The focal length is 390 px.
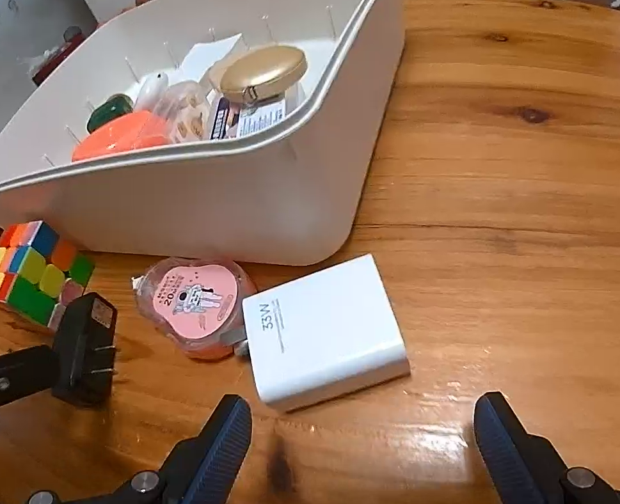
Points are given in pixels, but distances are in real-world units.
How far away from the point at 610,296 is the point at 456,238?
0.077 meters

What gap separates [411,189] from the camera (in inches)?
7.72

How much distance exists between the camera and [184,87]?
0.237m

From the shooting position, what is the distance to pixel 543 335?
136 mm

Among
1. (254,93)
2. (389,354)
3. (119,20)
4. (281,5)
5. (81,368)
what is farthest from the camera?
(119,20)

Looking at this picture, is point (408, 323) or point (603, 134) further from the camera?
point (603, 134)

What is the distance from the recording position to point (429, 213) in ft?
0.606

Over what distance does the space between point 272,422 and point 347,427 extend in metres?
0.032

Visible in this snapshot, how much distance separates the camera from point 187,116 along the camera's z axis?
0.784ft

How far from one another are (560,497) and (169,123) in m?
0.273

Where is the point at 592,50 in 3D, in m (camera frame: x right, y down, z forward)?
(0.223, -0.178, 0.234)

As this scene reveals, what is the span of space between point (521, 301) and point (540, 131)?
11.5 centimetres

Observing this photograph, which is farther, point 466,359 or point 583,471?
point 466,359

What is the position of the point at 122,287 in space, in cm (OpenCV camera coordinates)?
(-11.4, 1.8, 22.0)

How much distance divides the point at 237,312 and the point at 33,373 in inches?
3.66

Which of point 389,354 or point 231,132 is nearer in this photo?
point 389,354

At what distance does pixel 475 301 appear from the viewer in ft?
0.504

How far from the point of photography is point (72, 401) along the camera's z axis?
17.3 cm

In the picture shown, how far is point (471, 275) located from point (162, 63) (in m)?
0.378

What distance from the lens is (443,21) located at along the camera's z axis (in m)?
0.296

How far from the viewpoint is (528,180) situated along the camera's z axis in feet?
0.589

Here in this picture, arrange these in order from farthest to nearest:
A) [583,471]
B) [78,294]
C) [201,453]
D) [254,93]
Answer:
[78,294], [254,93], [201,453], [583,471]

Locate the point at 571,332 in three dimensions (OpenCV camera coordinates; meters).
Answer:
(0.106, 0.031, 0.133)
